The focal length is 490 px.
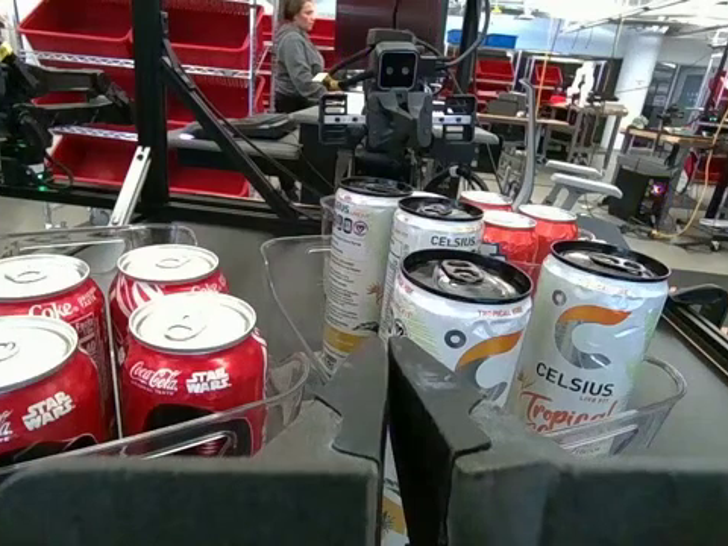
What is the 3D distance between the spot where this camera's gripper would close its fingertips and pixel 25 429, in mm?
141

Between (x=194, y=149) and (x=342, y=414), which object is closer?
(x=342, y=414)

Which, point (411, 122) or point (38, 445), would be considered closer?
point (38, 445)

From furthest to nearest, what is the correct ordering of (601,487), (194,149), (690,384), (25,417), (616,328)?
(194,149) → (690,384) → (616,328) → (25,417) → (601,487)

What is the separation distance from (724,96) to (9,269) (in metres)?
5.027

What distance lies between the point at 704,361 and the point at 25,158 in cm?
102.8

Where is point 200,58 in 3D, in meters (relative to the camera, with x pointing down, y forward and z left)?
(-1.158, 2.588, 0.881)

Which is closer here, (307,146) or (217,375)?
(217,375)

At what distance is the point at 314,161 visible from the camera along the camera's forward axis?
116.3 cm

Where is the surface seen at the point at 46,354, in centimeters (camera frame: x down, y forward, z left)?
(3.0, 17.5, 11.9)

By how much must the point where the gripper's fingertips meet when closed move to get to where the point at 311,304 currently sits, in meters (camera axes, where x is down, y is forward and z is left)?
(0.018, 0.470, 0.066)

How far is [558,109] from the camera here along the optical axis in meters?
4.291

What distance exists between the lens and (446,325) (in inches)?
8.01

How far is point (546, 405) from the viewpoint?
0.272m

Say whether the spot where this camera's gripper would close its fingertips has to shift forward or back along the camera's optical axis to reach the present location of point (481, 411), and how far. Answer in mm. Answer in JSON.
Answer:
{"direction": "back", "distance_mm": 38}

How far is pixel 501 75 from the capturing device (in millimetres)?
4167

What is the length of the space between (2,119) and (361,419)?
76.8 centimetres

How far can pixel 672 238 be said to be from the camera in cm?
393.3

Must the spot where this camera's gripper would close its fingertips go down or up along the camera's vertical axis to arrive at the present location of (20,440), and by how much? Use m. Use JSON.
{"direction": "down", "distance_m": 0.040}

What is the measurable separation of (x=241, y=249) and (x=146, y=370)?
538 millimetres

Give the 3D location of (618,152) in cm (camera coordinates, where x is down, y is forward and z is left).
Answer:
(-102.3, 427.5, -214.8)

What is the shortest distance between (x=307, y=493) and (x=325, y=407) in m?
0.037

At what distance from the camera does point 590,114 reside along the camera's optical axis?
4.177 metres

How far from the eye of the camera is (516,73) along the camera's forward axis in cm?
418.9

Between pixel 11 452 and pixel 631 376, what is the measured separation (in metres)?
0.283

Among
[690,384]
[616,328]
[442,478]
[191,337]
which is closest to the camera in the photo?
[442,478]

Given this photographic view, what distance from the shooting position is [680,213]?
4.206 meters
